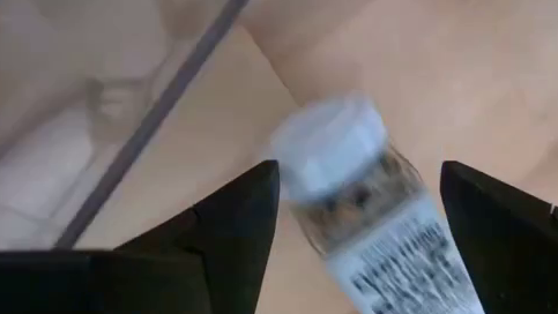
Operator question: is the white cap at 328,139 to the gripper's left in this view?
Yes
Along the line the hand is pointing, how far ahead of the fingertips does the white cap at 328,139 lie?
2.0 cm
